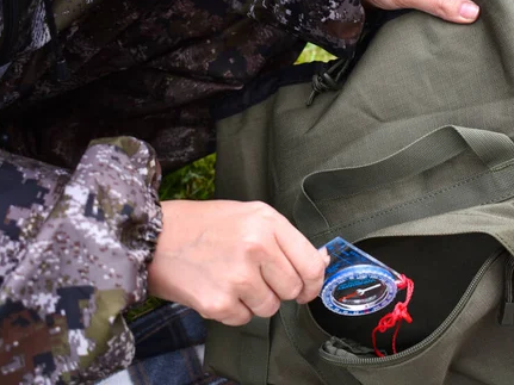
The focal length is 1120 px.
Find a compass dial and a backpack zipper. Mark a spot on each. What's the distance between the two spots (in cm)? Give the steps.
Compass dial: pixel (359, 290), depth ≈ 80.6 cm
Backpack zipper: pixel (428, 337), depth ≈ 78.6 cm
Gap across the image ≈ 5.7 cm
Depth gap = 80.6 − 78.6 = 2.0 cm
Total distance = √(gap across the image² + depth gap²) = √(5.7² + 2.0²) = 6.0 cm
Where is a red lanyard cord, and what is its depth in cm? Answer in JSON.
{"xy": [395, 316], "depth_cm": 81.5}
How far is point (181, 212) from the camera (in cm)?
73.8
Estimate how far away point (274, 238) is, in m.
0.71
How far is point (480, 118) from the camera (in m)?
0.81
